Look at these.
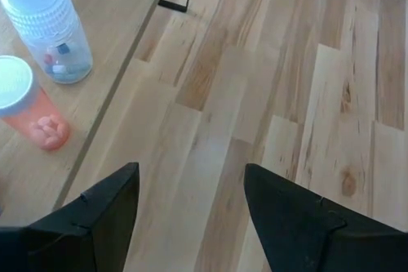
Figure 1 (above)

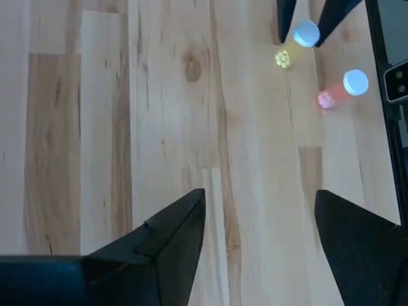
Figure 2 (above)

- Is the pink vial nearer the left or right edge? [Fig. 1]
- left
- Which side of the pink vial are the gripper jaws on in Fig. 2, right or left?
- left
